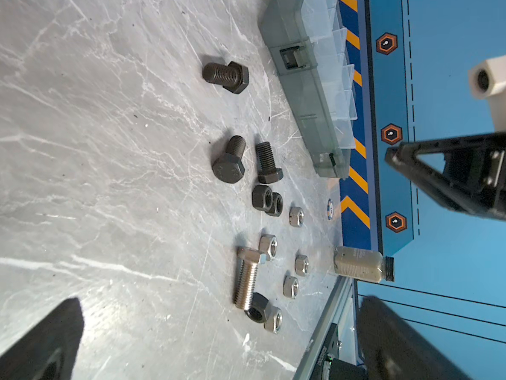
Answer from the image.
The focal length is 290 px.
How big is the gap between the gripper tips and the stubby black bolt seen at (230, 75), in centimeters? Tell me briefly.
That's about 18.4 cm.

How big is the gap between the gripper tips and the black screw seen at (270, 173), in centimeters? Tell me briefly.
That's about 22.0 cm.

